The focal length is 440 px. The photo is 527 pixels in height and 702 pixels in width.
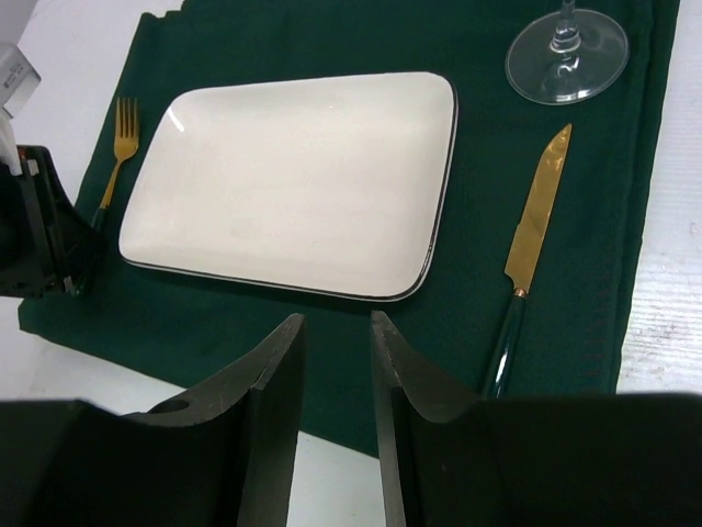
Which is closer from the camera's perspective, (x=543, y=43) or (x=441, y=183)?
(x=441, y=183)

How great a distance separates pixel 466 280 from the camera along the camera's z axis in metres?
0.260

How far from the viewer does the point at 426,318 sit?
0.262 m

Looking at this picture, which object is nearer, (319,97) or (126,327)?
(319,97)

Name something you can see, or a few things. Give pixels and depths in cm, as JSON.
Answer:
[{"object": "gold knife", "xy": [538, 220], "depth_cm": 25.4}]

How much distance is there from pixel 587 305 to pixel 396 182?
5.32 inches

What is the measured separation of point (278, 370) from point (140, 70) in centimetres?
43.9

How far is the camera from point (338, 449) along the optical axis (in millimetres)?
265

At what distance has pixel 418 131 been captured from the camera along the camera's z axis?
284 mm

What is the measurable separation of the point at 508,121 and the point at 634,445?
28.4cm

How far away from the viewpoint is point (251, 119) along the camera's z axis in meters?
0.345

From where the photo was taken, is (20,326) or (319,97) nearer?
(319,97)

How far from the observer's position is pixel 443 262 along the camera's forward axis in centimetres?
26.9

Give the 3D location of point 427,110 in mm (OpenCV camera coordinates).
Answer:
(48, -102, 281)

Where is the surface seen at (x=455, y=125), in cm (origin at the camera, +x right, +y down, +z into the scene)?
(6.3, -8.7, 26.6)

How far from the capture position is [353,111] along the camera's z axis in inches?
12.16

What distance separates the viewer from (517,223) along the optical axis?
0.848 ft

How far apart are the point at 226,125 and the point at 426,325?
9.08 inches
